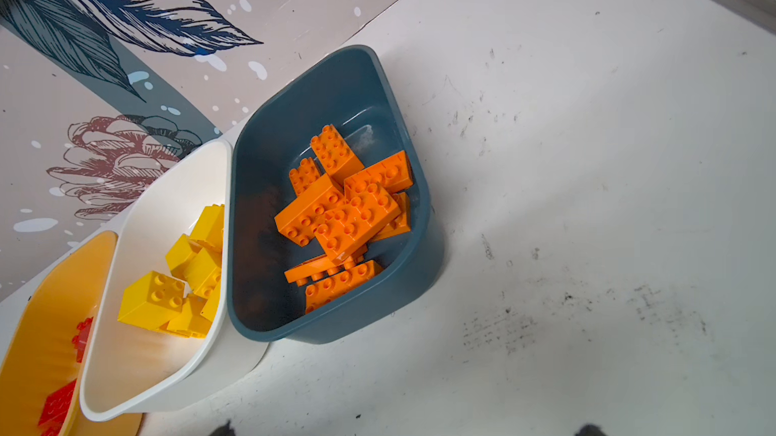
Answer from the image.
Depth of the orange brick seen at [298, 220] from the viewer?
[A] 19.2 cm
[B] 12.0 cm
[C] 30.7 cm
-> [C]
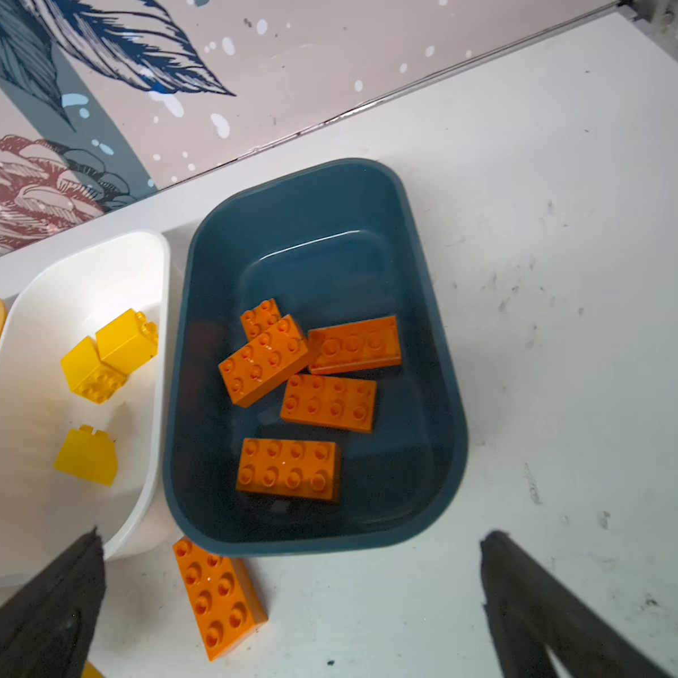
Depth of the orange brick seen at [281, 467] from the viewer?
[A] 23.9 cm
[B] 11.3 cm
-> [A]
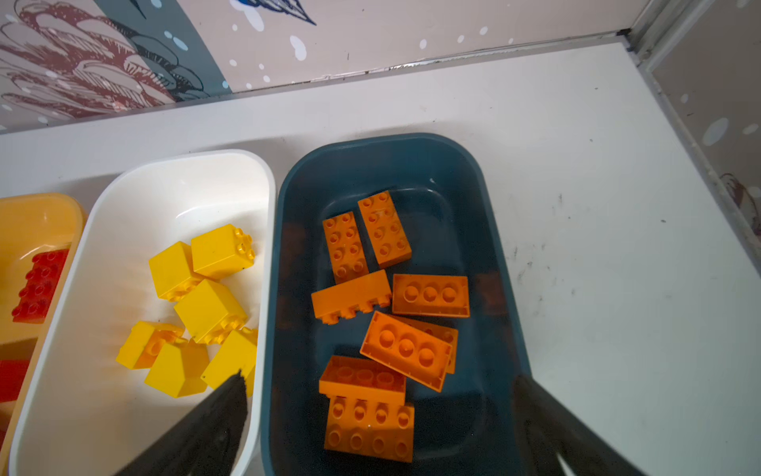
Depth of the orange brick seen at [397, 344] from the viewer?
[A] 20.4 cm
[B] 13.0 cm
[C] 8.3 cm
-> [A]
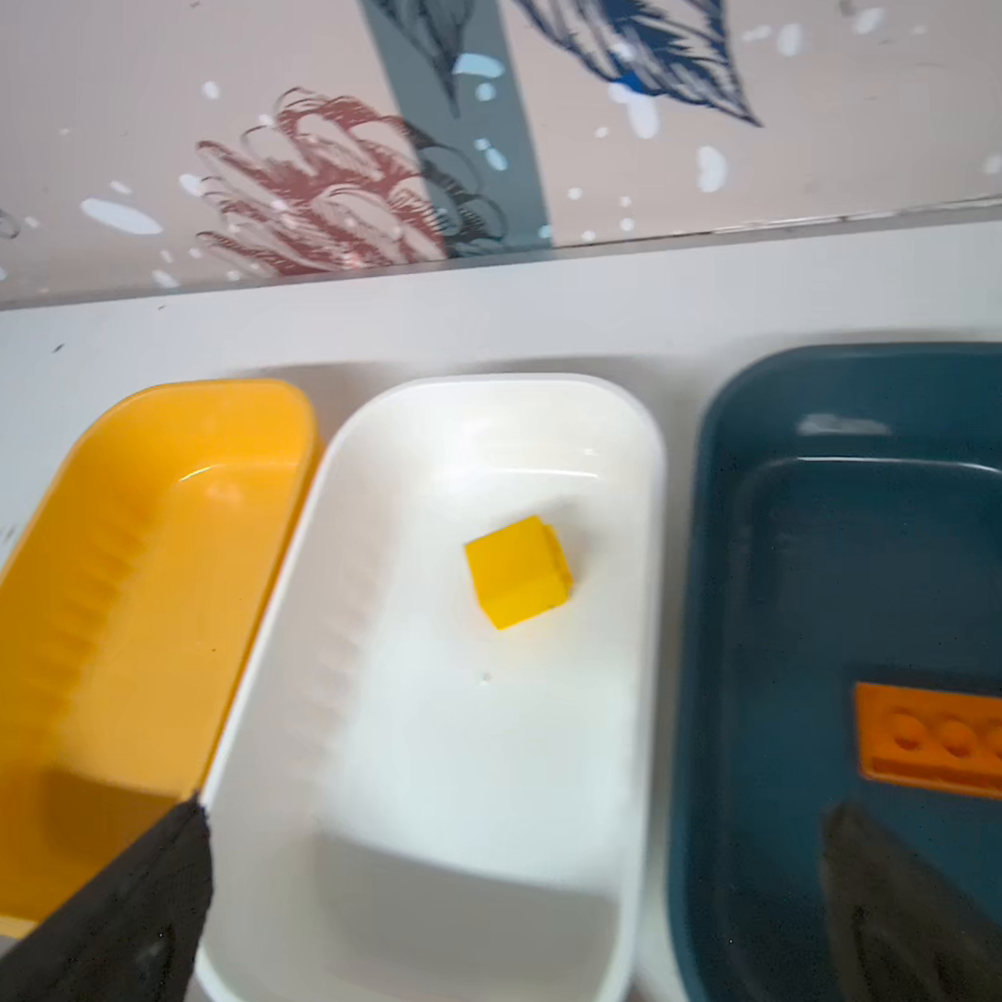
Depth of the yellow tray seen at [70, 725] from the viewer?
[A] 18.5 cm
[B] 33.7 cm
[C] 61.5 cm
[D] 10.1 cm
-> [B]
